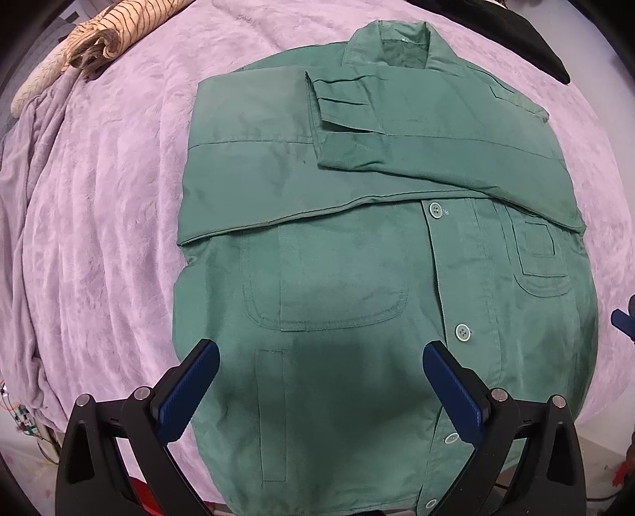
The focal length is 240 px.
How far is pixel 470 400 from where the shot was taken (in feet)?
0.210

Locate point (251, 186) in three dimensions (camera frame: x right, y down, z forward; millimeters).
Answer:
(-60, -76, 206)

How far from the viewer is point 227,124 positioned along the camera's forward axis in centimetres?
22.7

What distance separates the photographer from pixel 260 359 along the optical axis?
0.176 meters

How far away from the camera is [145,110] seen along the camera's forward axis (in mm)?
250

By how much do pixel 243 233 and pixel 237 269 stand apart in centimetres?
3.1

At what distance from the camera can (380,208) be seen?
20.2 centimetres

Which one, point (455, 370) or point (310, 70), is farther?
point (310, 70)

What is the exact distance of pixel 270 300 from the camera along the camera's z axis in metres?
0.188

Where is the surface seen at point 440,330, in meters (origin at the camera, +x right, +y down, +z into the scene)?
(0.097, 0.047, 0.174)

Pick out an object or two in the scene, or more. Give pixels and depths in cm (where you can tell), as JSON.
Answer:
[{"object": "green button-up jacket", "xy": [357, 246], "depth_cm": 19.8}, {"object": "folded striped beige garment", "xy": [99, 35]}, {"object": "lilac blanket", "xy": [99, 198]}]

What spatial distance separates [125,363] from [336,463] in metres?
0.242

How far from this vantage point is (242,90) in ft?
0.780

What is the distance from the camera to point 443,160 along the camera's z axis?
200 millimetres

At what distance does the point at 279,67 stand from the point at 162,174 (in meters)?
0.208

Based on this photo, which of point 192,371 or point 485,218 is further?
point 485,218

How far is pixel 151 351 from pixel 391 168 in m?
0.294

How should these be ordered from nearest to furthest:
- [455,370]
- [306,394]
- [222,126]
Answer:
[455,370]
[306,394]
[222,126]
